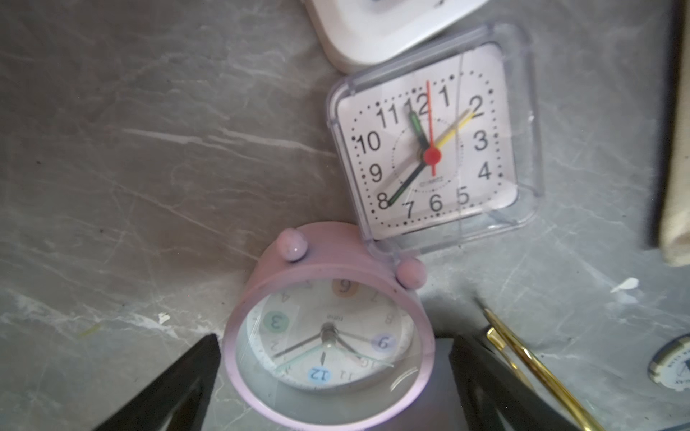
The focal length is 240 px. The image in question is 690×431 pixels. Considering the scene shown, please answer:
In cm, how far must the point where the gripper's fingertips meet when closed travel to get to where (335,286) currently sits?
2.2

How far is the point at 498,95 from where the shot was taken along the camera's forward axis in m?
0.075

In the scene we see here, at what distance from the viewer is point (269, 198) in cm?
11.0

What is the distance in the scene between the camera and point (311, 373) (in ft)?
0.373

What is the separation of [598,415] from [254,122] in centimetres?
26.5

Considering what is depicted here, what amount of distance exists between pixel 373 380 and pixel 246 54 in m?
0.142

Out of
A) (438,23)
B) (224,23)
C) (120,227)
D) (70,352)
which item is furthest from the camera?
(70,352)

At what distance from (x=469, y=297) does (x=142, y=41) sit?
0.180 m

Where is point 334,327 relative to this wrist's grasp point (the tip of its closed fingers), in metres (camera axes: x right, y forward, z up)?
(-0.002, 0.010, 0.003)

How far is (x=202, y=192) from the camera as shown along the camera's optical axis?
10.9cm

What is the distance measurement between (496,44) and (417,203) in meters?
0.050

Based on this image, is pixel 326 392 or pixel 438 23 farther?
pixel 326 392

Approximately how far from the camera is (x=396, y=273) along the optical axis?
88 mm

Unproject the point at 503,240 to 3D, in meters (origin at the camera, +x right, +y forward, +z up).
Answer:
(0.080, 0.117, -0.013)

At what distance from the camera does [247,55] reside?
92 mm

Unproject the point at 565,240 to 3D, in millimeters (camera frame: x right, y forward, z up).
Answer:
(111, 117, -13)

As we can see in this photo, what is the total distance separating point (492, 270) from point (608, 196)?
0.192ft

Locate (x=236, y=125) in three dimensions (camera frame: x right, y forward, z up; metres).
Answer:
(-0.042, 0.100, 0.033)

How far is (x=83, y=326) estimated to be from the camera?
0.433 ft

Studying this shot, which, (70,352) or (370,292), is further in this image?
(70,352)

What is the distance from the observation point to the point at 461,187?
0.085m

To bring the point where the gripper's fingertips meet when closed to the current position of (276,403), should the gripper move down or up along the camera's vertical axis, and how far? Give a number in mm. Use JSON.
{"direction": "down", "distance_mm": 29}

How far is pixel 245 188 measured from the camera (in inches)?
4.26

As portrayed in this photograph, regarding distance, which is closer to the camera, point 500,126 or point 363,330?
point 500,126

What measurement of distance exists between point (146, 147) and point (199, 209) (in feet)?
0.104

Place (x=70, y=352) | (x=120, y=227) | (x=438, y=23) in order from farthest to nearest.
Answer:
(x=70, y=352) > (x=120, y=227) > (x=438, y=23)

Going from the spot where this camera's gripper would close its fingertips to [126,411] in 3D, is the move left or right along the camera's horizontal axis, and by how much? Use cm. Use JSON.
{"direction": "left", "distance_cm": 5.3}
